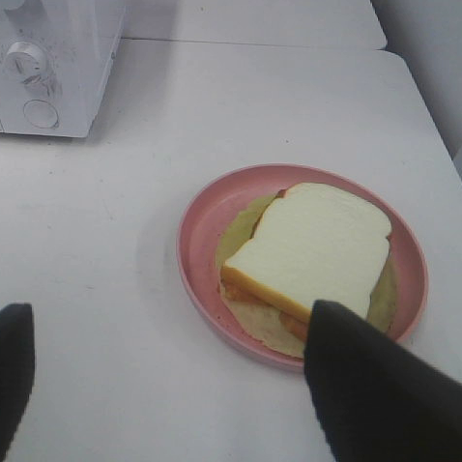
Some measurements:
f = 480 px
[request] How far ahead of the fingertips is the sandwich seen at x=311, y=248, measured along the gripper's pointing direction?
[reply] Around 24.4 cm forward.
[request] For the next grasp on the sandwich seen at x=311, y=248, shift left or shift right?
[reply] Pretty sure it's right.
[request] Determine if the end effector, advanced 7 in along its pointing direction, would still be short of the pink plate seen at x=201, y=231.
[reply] Yes
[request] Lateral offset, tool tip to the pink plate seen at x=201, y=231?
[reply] Approximately 3.5 cm right.
